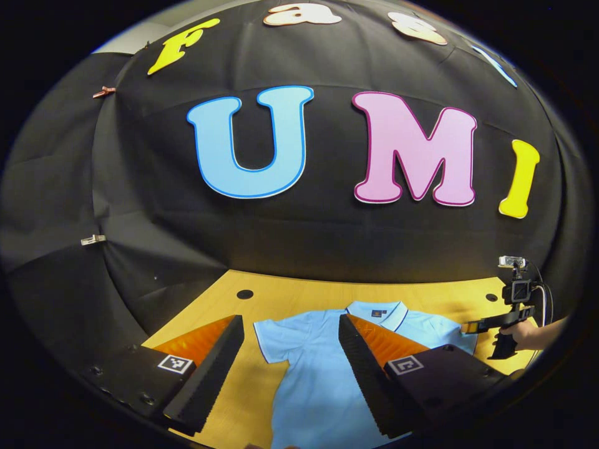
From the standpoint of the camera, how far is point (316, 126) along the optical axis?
0.401 m

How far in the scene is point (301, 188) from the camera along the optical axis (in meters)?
0.462

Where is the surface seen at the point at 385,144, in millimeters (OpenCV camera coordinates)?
(193, -205, 391)

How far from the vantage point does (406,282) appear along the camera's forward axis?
0.560 metres

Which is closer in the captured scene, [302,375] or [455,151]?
[302,375]

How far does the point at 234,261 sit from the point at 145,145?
55.0 cm

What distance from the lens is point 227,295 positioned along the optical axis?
55.4cm

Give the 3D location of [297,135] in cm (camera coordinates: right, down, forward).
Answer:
(-0.3, -22.8, 41.3)

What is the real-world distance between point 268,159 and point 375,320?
51.4 cm

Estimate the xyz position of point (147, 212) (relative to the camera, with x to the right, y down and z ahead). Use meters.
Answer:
(-0.518, -0.049, 0.546)

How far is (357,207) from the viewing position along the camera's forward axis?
464 millimetres

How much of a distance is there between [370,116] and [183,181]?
51.7 centimetres

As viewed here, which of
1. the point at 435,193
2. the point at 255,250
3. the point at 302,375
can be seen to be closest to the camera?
the point at 302,375

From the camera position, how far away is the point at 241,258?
63.8 centimetres

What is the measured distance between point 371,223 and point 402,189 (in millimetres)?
123

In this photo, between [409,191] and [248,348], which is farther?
[409,191]

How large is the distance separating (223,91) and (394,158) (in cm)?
46.4

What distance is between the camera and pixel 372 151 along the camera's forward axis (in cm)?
40.3

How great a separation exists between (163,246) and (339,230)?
582 mm

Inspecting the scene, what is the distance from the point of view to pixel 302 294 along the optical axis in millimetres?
567

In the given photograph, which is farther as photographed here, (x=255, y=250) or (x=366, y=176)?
(x=255, y=250)

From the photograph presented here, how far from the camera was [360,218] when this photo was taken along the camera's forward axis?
0.476 m

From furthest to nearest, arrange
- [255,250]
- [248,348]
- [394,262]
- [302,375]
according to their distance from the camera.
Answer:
[255,250] → [394,262] → [248,348] → [302,375]
